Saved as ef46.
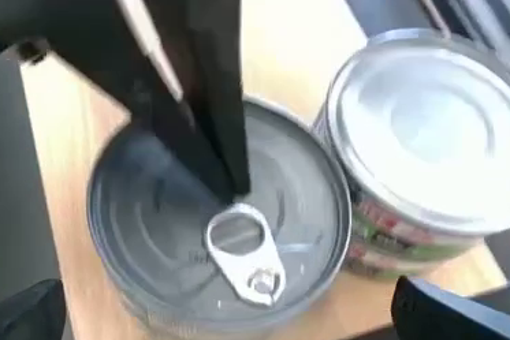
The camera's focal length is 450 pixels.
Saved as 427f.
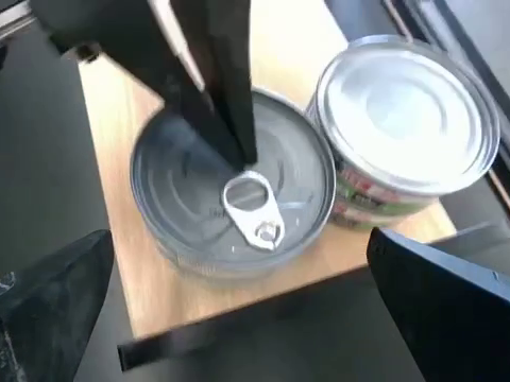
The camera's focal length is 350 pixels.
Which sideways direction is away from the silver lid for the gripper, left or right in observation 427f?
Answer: left
